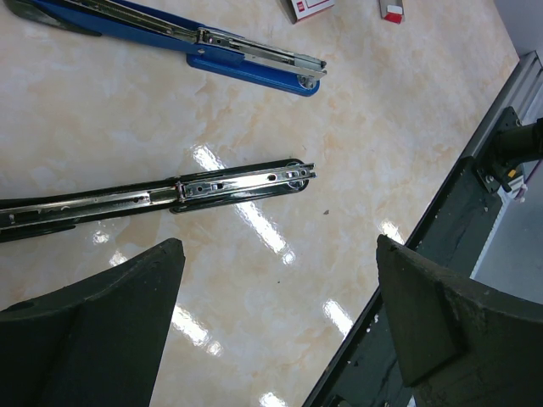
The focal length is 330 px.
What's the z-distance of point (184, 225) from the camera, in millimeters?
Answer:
Its depth is about 295 mm.
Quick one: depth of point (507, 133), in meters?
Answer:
Estimated at 0.559 m.
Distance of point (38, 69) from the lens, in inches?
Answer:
Estimated at 9.8 in.
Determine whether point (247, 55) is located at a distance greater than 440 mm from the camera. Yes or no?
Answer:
no
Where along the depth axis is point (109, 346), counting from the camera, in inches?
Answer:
Depth: 3.4 in.
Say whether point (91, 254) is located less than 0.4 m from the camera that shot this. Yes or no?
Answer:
yes
